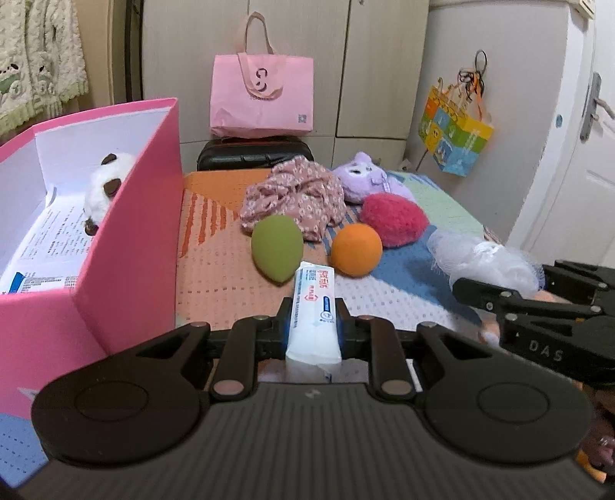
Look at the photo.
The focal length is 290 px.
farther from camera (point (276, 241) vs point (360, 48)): Point (360, 48)
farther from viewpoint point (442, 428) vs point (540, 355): Point (540, 355)
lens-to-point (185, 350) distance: 8 centimetres
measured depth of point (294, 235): 22 centimetres
